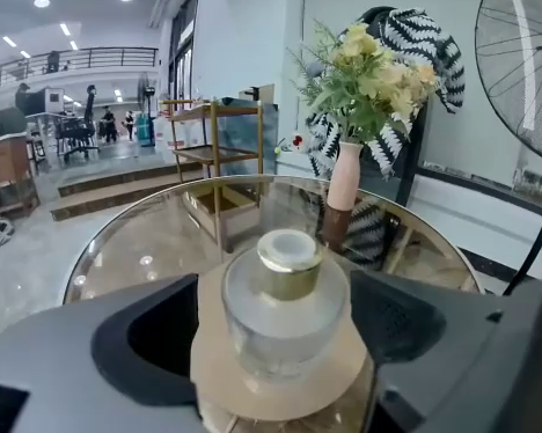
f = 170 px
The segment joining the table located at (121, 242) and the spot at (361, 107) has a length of 44.1 cm.
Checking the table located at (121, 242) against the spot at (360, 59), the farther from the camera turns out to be the table located at (121, 242).
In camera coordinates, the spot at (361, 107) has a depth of 19.8 cm.
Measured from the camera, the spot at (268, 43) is 114.5 cm away.
